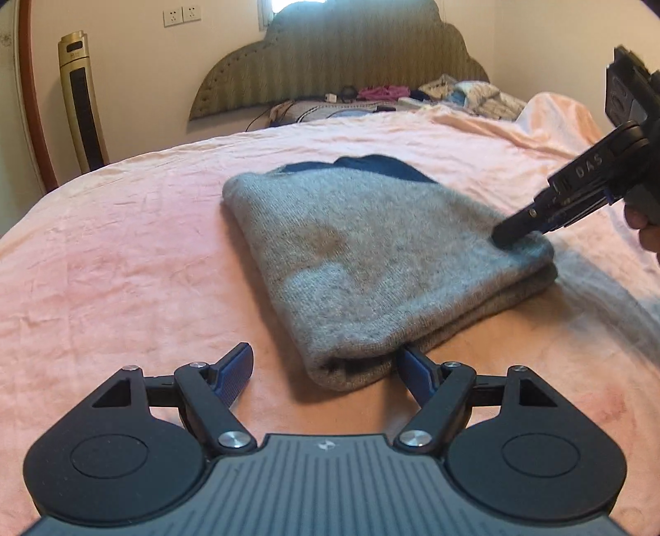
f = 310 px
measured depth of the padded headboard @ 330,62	1286 millimetres
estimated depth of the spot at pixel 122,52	829 millimetres
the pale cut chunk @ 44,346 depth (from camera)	no pale cut chunk visible
